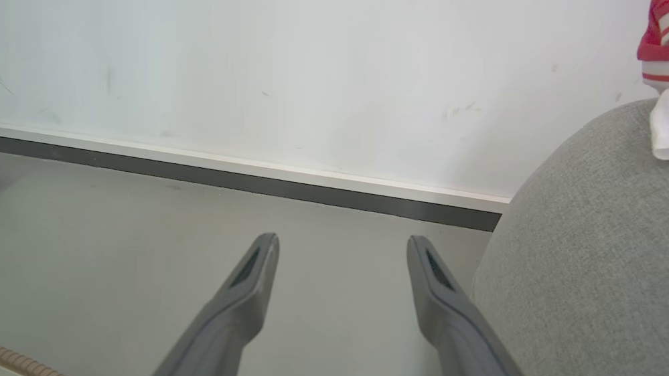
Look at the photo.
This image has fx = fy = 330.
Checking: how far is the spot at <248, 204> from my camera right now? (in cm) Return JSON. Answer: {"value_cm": 61.4}
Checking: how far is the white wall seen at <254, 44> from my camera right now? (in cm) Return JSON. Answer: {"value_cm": 48.6}
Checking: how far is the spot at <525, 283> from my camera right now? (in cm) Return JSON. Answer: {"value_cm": 21.6}
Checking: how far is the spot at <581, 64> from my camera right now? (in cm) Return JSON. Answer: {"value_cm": 40.1}
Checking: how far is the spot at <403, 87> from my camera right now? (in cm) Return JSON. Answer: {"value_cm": 47.1}
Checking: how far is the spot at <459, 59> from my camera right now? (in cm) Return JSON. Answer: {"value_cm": 43.4}
